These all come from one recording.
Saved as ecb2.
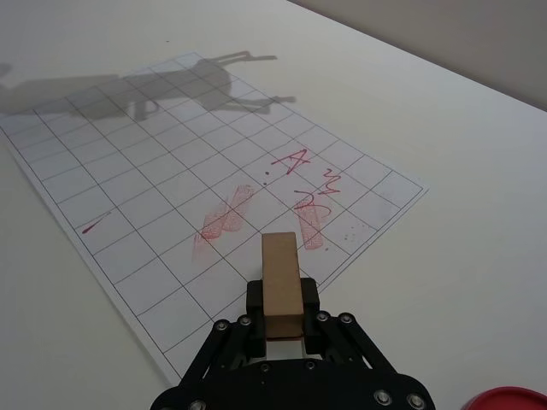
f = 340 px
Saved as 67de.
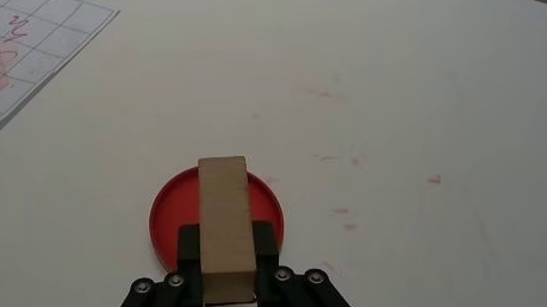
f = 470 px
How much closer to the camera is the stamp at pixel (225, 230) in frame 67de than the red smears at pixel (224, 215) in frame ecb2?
7.6 cm
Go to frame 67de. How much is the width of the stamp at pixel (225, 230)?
about 1.8 cm
